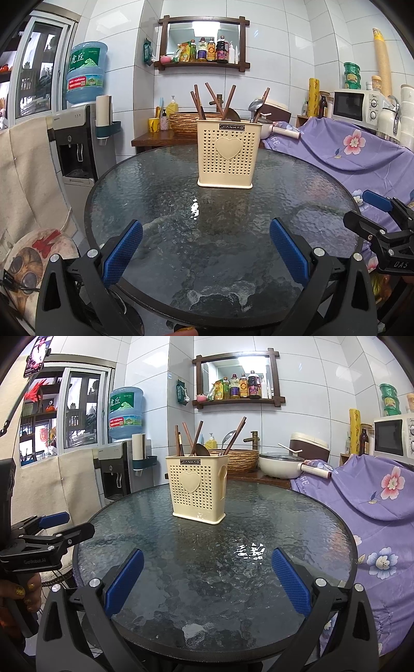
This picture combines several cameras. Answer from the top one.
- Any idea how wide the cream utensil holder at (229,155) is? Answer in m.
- ~0.130 m
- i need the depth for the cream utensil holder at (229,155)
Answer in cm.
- ~34.3 cm
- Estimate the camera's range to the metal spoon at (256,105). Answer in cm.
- ~35.6 cm
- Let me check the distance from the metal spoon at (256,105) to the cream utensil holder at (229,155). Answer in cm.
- ~14.9 cm
